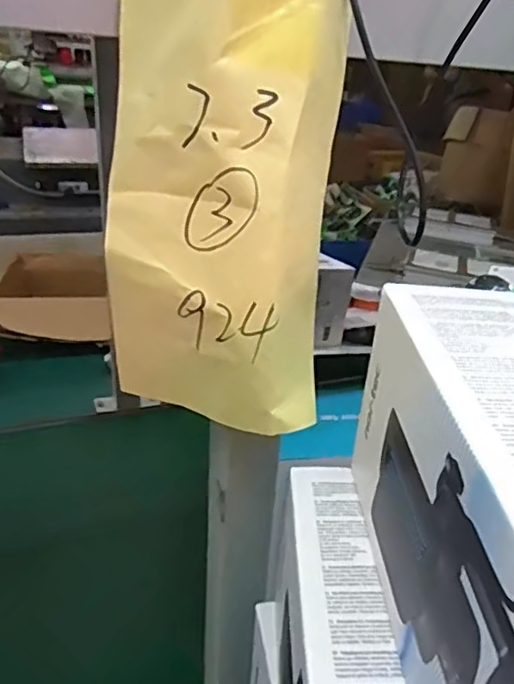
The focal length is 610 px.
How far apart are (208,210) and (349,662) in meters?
0.21

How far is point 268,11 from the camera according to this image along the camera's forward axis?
27.3 centimetres

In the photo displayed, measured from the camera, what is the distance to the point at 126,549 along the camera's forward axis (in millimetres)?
894

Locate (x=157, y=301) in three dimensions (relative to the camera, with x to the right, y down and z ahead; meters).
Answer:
(-0.051, -0.021, 0.322)

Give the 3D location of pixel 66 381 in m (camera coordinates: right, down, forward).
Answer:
(-0.321, 0.068, 1.057)

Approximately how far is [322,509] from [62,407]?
2.537ft

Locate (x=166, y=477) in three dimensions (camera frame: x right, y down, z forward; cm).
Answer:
(-13.8, 20.9, 94.3)

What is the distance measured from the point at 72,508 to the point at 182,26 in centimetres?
74.0

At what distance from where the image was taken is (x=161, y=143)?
29.1 cm

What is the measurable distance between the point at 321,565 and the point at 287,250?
156 millimetres

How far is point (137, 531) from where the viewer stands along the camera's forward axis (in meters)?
0.90

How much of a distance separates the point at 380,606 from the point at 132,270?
202mm

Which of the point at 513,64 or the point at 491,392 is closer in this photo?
the point at 491,392

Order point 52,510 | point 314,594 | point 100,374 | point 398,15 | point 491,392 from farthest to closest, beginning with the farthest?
1. point 100,374
2. point 52,510
3. point 398,15
4. point 314,594
5. point 491,392

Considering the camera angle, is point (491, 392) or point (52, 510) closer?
point (491, 392)

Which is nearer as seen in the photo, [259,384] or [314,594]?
[314,594]

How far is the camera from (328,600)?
26.6cm

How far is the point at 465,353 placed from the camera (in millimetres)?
232

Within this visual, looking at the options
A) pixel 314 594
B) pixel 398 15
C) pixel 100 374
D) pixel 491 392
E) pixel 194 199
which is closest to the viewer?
pixel 491 392

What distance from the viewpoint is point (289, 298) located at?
1.060 feet

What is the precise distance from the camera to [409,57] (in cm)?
34.2

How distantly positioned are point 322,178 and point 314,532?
0.18m

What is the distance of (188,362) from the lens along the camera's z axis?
1.111 feet
